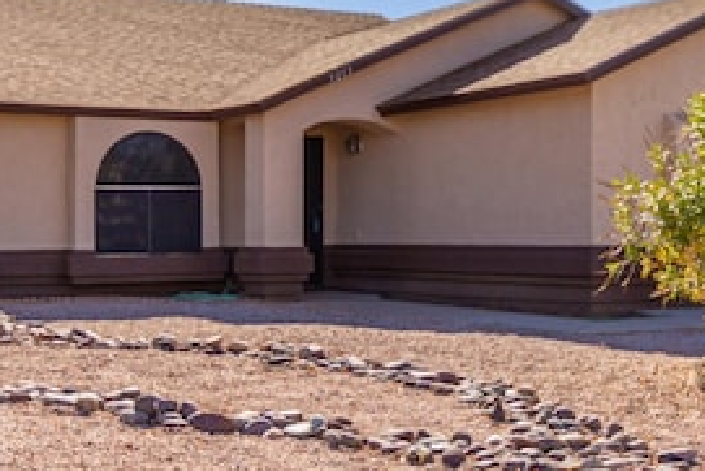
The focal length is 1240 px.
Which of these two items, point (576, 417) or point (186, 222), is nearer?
point (576, 417)

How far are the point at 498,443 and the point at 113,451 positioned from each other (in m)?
2.28

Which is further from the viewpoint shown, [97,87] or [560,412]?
[97,87]

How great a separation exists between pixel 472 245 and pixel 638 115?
3052mm

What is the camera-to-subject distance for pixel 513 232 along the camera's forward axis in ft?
56.8

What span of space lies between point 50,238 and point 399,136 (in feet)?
18.3

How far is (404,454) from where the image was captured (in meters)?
7.17

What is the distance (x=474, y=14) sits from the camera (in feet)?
65.4

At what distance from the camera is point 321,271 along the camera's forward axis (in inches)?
827

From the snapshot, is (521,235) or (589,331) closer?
(589,331)

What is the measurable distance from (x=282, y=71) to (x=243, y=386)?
11.9m

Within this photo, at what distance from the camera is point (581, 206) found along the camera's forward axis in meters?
16.3

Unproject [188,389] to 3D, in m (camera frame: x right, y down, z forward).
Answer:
(-1.22, 1.14, 9.20)

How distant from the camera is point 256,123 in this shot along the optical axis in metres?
18.4

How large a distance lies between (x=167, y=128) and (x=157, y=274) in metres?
2.25

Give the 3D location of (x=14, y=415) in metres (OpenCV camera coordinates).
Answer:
(-2.18, 1.16, 7.97)

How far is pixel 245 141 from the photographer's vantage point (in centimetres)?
1877

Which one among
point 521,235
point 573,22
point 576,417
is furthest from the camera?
point 573,22

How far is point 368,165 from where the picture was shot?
2022 centimetres

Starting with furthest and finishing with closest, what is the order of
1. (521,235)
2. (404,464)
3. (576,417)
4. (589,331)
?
1. (521,235)
2. (589,331)
3. (576,417)
4. (404,464)

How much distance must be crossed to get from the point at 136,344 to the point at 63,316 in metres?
3.18

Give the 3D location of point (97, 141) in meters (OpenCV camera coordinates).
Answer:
(-3.81, -1.40, 18.53)

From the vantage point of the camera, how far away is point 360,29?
2421 cm
